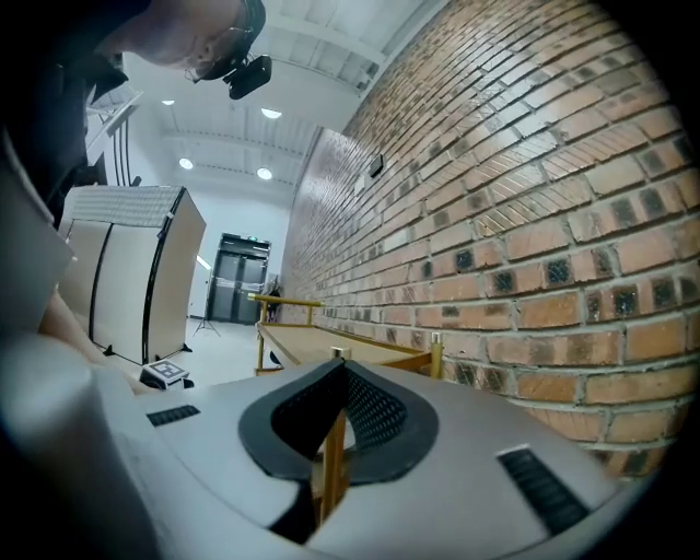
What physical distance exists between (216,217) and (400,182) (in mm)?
6609

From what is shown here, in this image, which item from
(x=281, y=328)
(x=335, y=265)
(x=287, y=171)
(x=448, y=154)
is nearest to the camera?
(x=448, y=154)

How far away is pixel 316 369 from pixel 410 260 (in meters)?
0.423

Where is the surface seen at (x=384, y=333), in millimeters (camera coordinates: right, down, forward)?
(126, 182, 500)

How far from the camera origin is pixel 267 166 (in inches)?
200.40

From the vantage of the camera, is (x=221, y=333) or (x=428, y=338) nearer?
(x=428, y=338)

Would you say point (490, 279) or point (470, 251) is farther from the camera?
point (470, 251)

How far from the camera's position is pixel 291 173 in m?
5.497

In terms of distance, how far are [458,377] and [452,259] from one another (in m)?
0.255

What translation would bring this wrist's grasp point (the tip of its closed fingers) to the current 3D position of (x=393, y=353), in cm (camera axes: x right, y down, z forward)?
(12.0, 12.9, 24.9)

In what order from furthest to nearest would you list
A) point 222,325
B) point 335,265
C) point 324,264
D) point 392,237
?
point 222,325, point 324,264, point 335,265, point 392,237

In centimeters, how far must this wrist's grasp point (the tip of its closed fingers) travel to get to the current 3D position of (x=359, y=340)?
44.3

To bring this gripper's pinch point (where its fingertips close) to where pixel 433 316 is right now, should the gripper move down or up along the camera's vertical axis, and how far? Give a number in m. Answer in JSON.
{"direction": "down", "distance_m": 0.043}

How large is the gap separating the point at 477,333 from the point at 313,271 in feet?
4.212

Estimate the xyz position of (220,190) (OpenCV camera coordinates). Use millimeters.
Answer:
(-4659, -3197, 4922)

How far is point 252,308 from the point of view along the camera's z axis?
5011 millimetres

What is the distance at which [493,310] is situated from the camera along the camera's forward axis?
0.238m

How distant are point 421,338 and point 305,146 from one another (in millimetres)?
6115

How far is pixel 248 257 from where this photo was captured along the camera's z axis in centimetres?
519.9

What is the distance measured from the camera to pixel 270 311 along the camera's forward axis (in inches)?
131.04

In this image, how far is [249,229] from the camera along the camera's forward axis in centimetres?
528.8

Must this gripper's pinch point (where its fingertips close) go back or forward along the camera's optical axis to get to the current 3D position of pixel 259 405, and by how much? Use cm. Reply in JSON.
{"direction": "back", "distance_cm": 5.2}

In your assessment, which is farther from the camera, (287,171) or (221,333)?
(287,171)

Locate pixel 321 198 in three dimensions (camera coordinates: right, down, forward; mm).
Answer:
(-247, -810, 1623)

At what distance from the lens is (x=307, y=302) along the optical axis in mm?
823

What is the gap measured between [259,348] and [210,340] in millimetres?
2696

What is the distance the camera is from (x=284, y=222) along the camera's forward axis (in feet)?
19.224
